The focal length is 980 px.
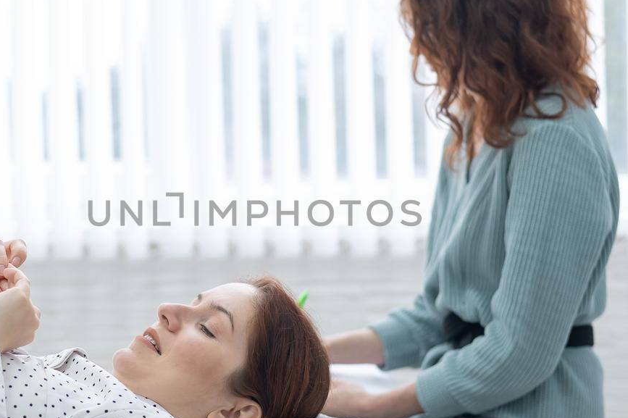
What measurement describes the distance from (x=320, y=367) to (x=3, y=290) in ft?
1.59

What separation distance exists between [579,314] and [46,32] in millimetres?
1867

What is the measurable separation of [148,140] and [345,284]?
721mm

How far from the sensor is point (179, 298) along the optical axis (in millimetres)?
2892

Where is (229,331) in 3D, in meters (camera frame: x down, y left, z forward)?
(0.18, 0.13, 1.44)

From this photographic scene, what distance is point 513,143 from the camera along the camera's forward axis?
5.43 feet

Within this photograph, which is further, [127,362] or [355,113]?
[355,113]

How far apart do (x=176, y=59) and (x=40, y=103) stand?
1.43 ft

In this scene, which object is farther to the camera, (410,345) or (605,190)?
(410,345)

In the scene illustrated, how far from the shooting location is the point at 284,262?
2887 millimetres

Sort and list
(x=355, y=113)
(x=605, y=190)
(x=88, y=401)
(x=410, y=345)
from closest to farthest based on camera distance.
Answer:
1. (x=88, y=401)
2. (x=605, y=190)
3. (x=410, y=345)
4. (x=355, y=113)

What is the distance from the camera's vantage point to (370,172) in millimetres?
2825

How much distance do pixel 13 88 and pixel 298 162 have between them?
0.88 m

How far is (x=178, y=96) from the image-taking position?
2.85 meters

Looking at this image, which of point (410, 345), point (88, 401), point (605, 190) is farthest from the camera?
point (410, 345)

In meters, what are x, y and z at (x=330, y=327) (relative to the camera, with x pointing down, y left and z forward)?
(0.35, -0.05, 2.91)

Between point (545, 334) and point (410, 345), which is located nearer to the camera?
point (545, 334)

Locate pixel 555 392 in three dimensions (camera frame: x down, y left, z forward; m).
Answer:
(0.31, -0.40, 1.67)

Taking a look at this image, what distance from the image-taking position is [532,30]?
1.69 meters

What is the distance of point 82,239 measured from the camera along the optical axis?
2897 mm

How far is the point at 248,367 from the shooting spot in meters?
1.43

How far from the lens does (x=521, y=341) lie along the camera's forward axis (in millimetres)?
1574

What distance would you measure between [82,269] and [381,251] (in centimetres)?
90
